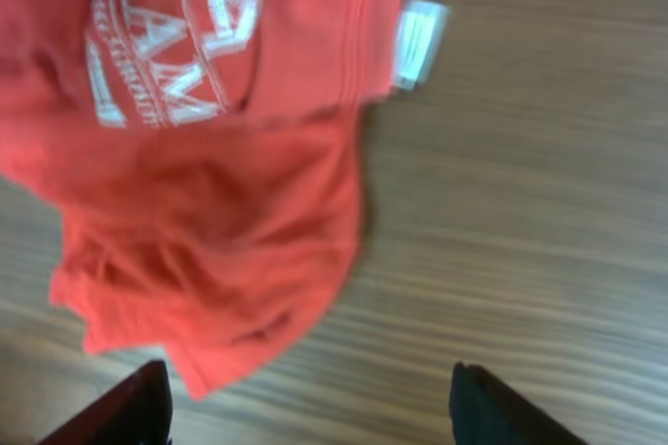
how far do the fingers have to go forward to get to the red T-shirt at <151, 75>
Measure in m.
0.170
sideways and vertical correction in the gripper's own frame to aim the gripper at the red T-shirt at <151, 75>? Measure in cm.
8.5 left / 3.3 up
